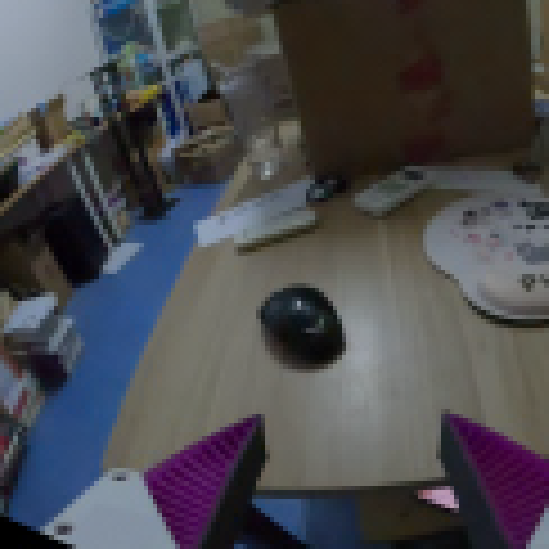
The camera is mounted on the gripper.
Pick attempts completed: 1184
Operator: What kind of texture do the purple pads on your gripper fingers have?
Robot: Ridged, with parallel lines
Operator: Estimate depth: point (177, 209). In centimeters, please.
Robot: 266.0 cm
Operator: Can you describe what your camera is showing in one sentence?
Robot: My gripper is over a wooden table holding a black computer mouse, a mouse pad, some pale handheld objects and a big cardboard box, in a cluttered room with a blue floor.
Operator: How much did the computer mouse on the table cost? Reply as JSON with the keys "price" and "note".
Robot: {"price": null, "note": "The price can't be told from the photo."}
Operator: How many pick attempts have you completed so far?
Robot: I have completed 1184 pick attempts.
